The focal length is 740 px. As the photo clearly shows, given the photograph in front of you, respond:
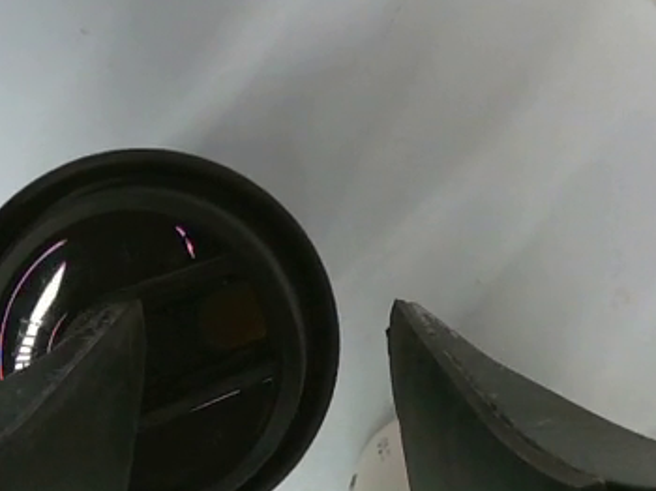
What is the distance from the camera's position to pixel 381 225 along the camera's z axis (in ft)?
0.909

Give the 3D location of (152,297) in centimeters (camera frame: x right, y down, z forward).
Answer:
(-3.7, 1.1, 15.1)

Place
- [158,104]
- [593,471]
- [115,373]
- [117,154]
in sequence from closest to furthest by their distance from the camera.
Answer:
[593,471] < [115,373] < [117,154] < [158,104]

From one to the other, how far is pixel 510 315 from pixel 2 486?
0.232 metres

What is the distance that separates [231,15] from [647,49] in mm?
155

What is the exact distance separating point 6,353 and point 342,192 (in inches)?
5.87

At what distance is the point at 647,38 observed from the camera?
27.9 centimetres

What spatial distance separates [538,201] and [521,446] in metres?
0.211

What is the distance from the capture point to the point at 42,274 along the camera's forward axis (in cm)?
15.3

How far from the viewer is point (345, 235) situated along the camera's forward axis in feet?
0.908

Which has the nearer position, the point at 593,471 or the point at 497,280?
the point at 593,471

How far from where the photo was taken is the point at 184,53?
0.271 meters

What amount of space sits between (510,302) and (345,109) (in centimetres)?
9.5

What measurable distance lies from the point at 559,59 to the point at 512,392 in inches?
8.25

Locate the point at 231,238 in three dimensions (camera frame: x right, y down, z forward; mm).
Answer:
(-20, -1, 153)

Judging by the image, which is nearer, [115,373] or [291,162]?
[115,373]

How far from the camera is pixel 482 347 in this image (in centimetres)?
28.1

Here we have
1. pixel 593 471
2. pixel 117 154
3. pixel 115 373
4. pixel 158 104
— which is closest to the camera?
pixel 593 471

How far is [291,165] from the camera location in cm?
27.4

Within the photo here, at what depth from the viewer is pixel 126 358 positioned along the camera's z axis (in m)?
0.131

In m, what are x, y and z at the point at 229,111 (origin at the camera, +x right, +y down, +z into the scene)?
(-0.037, -0.050, 0.273)

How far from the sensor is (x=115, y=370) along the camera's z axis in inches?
4.79

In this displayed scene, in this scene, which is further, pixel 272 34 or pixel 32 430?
pixel 272 34
